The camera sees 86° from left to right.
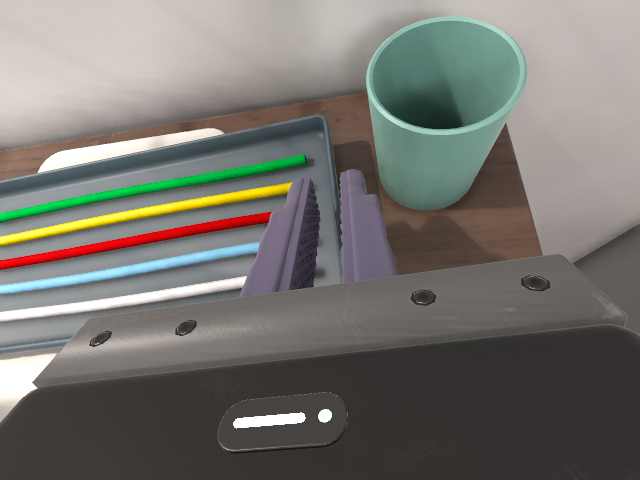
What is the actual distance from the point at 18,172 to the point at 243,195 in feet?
0.803

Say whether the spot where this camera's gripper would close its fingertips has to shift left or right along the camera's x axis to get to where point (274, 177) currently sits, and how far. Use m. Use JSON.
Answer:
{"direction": "left", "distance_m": 0.036}

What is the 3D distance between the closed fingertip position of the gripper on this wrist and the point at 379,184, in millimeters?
71

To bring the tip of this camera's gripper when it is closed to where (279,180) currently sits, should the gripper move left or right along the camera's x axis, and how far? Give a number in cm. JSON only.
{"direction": "left", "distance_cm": 3.3}

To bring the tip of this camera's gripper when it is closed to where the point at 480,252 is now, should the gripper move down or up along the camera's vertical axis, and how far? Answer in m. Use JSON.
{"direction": "down", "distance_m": 0.032}

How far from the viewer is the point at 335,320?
6.7 cm

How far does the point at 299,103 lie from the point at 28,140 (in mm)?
260

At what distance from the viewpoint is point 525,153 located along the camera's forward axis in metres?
0.365

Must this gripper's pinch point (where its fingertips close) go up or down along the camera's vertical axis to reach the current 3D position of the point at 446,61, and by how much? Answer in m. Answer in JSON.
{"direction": "up", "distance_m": 0.077}

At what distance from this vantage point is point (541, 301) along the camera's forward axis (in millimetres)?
61

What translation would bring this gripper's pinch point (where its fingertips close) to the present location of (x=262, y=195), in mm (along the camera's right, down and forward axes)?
(-43, -5, 42)

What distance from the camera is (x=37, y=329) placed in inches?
9.00

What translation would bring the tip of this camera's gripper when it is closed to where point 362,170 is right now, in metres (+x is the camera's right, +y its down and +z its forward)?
(0.025, -0.027, 0.065)

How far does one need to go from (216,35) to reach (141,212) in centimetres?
12.9

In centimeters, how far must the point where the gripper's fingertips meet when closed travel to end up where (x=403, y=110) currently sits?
8.8

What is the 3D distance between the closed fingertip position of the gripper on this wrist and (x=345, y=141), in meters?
0.093

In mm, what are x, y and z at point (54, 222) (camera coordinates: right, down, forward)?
(-199, -13, 259)

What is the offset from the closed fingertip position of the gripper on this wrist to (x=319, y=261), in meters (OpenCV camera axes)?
(-0.006, 0.037, 0.025)

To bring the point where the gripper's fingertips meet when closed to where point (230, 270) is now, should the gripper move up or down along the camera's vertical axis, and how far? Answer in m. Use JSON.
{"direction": "down", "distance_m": 0.043}

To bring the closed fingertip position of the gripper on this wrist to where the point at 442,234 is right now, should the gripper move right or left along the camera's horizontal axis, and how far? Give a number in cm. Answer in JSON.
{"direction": "right", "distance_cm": 7.4}
